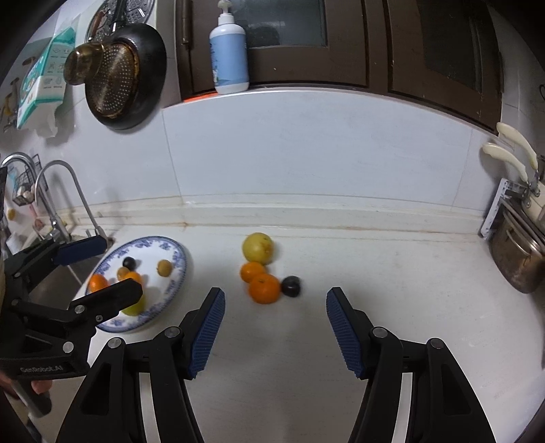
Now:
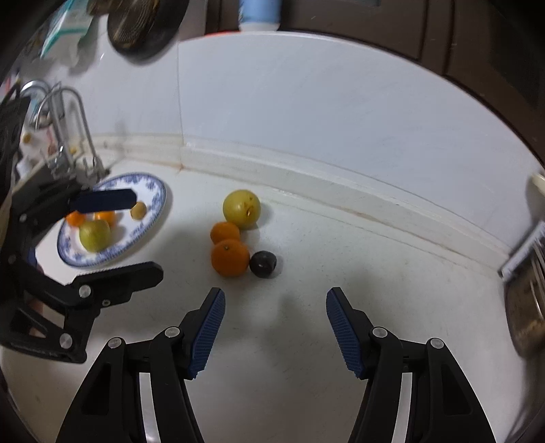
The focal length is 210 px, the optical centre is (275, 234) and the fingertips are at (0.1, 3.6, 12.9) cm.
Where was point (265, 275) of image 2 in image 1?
[295, 294]
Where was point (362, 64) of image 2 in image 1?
[327, 106]
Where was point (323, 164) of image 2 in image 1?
[311, 196]
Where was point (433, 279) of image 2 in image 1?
[423, 260]
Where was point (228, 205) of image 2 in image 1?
[247, 248]
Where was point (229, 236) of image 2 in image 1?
[257, 272]
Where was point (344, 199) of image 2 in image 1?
[334, 219]
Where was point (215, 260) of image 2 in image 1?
[254, 294]
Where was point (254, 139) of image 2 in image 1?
[249, 187]
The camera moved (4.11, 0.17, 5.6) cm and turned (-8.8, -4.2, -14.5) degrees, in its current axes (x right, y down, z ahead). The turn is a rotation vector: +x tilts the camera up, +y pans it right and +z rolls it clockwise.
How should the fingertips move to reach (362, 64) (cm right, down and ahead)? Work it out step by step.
Same point in image 1: (327, 106)
Lens distortion: too large to triangulate
Depth ≈ 17.4 cm
Right of the camera ≈ 10.5 cm
Down from the camera ≈ -20.5 cm
Offset = (right, down, depth) - fingertips = (10.5, -20.5, 17.4) - (0.1, 3.6, 12.9) = (10.4, -24.1, 4.5) cm
Would closing now pinch that exact spot? no
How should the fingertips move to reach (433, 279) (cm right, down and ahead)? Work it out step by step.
Same point in image 1: (423, 260)
Lens distortion: too large to triangulate
Depth ≈ 23.8 cm
Right of the camera ≈ 23.0 cm
Down from the camera ≈ 6.6 cm
Offset = (right, down, depth) - fingertips = (23.0, 6.6, 23.8) - (0.1, 3.6, 12.9) = (22.9, 3.0, 10.9) cm
Would closing now pinch that exact spot? no
